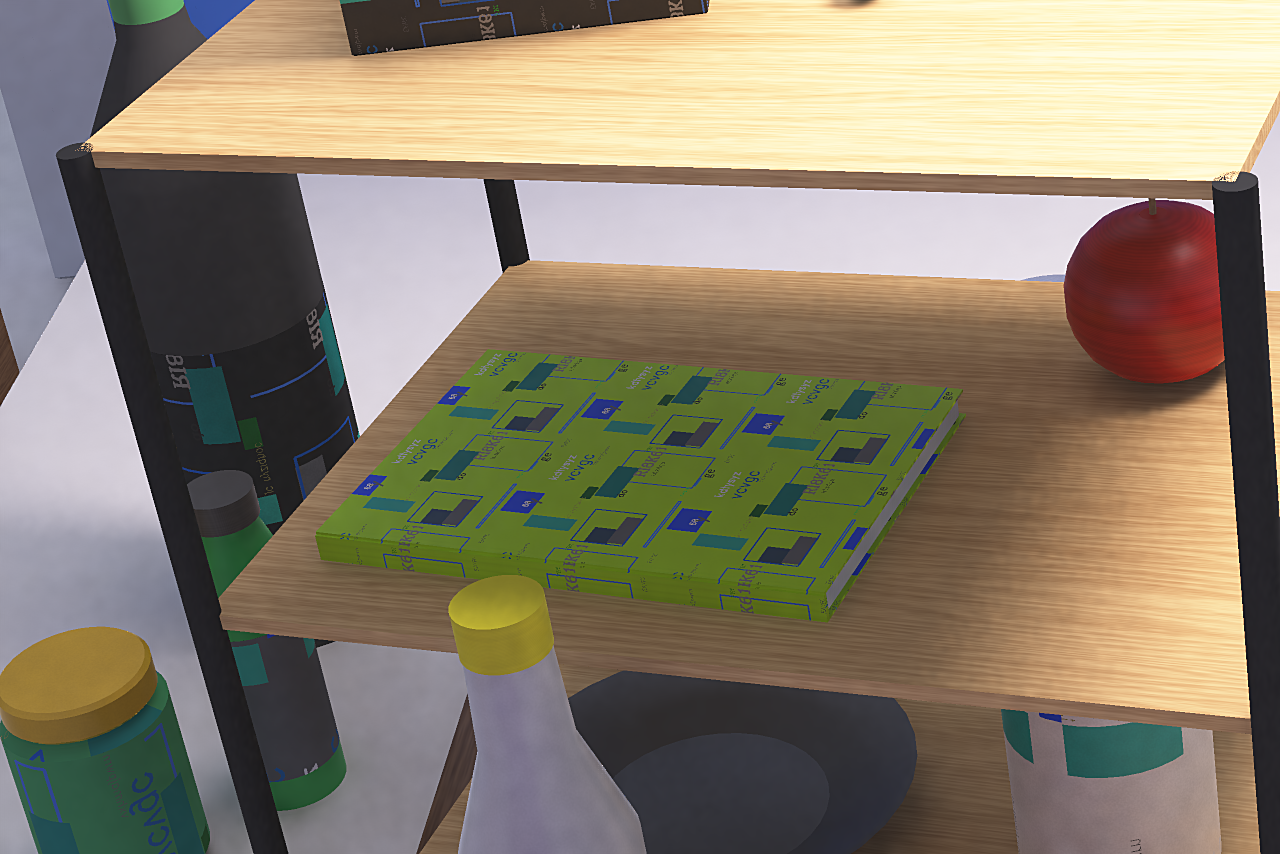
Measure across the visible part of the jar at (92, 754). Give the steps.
Real size ≈ 6.7 cm
Edges: (14, 777), (179, 729)
Size in pixels = √((179 − 14)² + (777 − 729)²) = 172 px
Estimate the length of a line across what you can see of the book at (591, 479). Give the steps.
Real size ≈ 19.5 cm
Edges: (381, 462), (905, 506)
Size in pixels = √((905 − 381)² + (506 − 462)²) = 526 px
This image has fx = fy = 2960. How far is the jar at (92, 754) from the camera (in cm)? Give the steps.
Distance = focal length × real size / size in pixels = 2960 × 6.7 / 172 = 115.3 cm
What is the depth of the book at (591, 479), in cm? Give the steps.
Distance = focal length × real size / size in pixels = 2960 × 19.5 / 526 = 109.7 cm
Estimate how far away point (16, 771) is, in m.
1.166
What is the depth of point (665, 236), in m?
1.645
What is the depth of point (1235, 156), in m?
0.800
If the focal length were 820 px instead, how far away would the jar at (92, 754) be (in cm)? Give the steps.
Distance = focal length × real size / size in pixels = 820 × 6.7 / 172 = 31.9 cm
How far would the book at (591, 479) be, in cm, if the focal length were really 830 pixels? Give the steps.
Distance = focal length × real size / size in pixels = 830 × 19.5 / 526 = 30.8 cm
